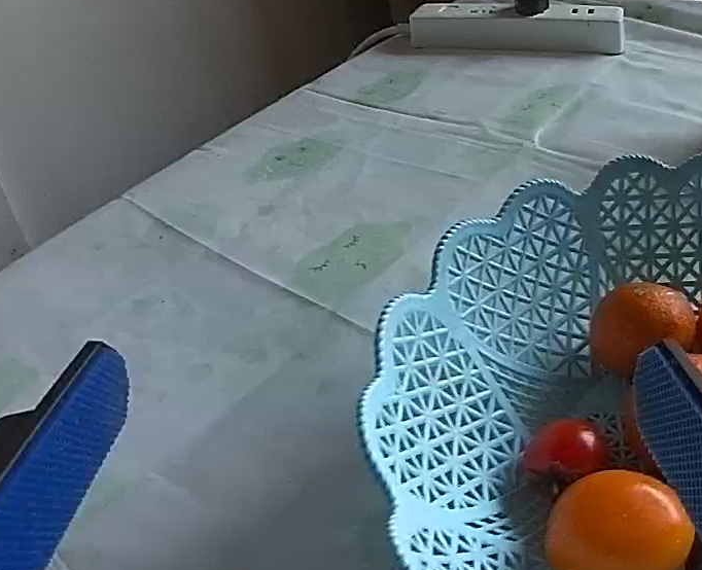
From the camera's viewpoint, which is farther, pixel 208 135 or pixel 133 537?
pixel 208 135

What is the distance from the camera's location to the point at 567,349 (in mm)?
228

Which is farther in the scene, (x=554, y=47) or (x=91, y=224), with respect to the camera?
(x=554, y=47)

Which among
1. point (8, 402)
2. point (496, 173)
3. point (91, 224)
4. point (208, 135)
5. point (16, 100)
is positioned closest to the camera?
point (8, 402)

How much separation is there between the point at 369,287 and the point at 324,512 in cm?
11.7

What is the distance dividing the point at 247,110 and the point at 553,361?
668 millimetres

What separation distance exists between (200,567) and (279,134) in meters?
0.313

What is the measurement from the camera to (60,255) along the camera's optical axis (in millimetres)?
356

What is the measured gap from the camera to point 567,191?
0.763 feet

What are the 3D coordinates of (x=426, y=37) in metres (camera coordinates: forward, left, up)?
(0.519, -0.066, 0.214)

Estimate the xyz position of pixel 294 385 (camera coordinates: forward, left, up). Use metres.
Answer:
(0.252, 0.022, -0.041)

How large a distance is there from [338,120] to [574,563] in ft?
1.146

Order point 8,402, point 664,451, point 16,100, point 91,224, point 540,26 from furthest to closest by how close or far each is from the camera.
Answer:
point 16,100, point 540,26, point 91,224, point 8,402, point 664,451

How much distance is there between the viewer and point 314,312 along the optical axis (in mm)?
285

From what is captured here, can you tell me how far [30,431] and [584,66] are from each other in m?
0.465

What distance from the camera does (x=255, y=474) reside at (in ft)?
0.725

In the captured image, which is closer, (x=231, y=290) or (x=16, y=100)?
(x=231, y=290)

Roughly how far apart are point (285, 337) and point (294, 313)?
0.015 m

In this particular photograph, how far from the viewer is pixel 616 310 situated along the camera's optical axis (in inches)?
7.96

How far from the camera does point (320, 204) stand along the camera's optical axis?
353 mm

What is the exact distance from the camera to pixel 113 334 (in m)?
0.292

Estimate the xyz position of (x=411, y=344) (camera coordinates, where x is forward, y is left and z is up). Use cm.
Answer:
(19.7, -1.9, -1.9)

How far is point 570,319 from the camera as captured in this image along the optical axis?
232mm
